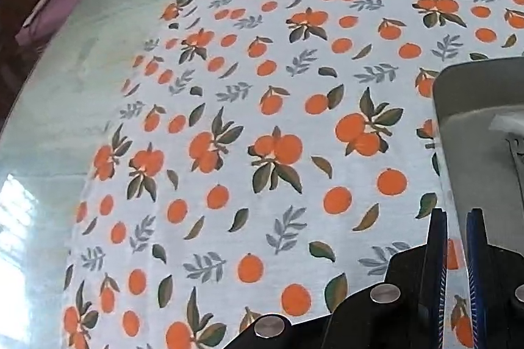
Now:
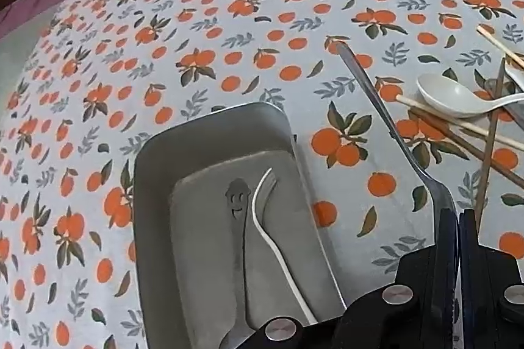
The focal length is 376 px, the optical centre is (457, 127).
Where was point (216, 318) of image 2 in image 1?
hidden
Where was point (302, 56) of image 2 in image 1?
out of view
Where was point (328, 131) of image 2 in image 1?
out of view
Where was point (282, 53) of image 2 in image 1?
out of view
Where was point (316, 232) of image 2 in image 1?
out of view
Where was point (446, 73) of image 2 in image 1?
out of view
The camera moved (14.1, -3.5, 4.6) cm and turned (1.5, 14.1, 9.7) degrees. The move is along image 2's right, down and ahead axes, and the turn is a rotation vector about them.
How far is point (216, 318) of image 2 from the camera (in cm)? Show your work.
Same point in image 1: hidden, so can't triangulate
Depth: about 18.2 cm
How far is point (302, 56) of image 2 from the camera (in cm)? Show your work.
Same point in image 1: out of view, so can't triangulate
Depth: about 34.5 cm
